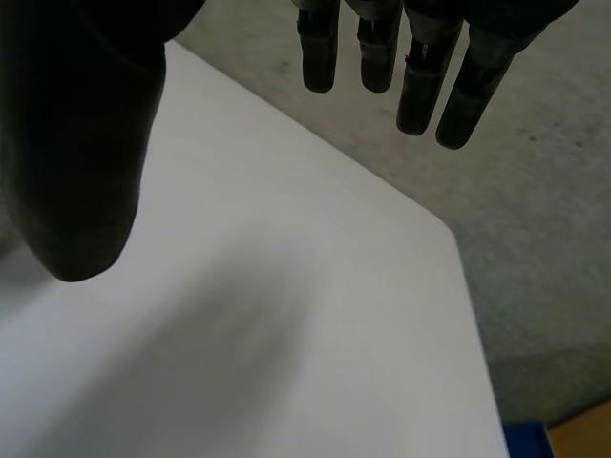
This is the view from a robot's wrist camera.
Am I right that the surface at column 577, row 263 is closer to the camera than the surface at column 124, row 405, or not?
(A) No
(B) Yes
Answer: A
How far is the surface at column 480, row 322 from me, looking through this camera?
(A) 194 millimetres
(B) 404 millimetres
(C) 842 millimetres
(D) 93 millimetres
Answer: C
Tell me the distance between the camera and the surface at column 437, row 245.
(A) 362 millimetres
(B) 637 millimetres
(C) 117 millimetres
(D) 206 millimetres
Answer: B
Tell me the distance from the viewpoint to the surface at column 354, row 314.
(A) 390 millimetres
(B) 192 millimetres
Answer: A
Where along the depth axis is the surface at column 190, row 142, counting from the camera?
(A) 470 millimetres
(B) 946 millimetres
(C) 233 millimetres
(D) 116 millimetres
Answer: A
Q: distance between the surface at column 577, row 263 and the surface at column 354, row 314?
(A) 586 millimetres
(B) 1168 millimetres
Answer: A
